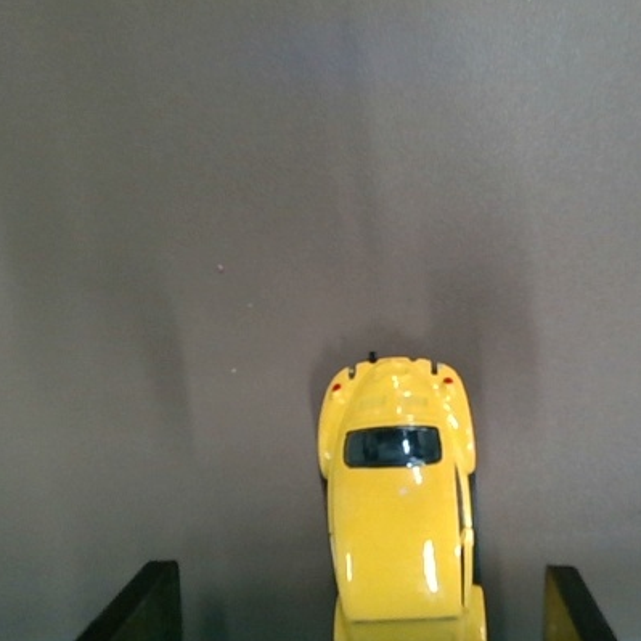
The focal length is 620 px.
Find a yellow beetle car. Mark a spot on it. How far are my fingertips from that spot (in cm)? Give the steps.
Where the fingertips would meet: pixel (367, 579), depth ≈ 16.4 cm
Yellow beetle car: pixel (396, 421), depth ≈ 17.4 cm
Forward = object depth − fingertip depth = 17.4 − 16.4 = 1.0 cm
Right of the fingertips ≈ 0.7 cm
Down from the fingertips ≈ -4.1 cm
Straight-line distance = √(forward² + right² + down²) = √(1.0² + 0.7² + (-4.1)²) = 4.3 cm
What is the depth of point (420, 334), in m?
0.20
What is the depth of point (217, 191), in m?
0.19
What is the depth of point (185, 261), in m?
0.19
